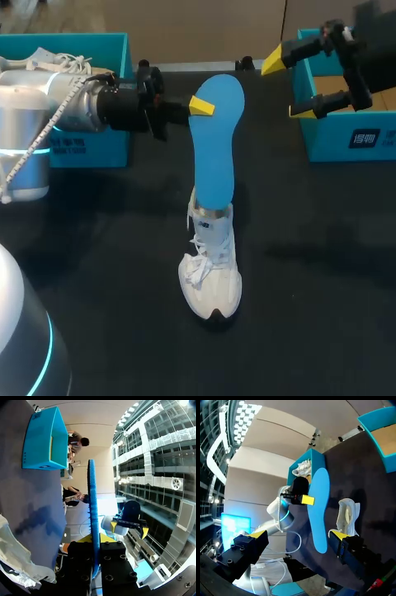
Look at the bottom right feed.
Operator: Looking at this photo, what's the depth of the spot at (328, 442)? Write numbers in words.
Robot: One hundred sixty-two centimetres.
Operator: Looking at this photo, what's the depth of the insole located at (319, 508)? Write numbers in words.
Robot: Twenty-two centimetres.
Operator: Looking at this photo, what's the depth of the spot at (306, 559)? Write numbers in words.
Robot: Fifty-nine centimetres.
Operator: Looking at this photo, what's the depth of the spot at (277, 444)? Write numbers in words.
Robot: One hundred eighty-nine centimetres.
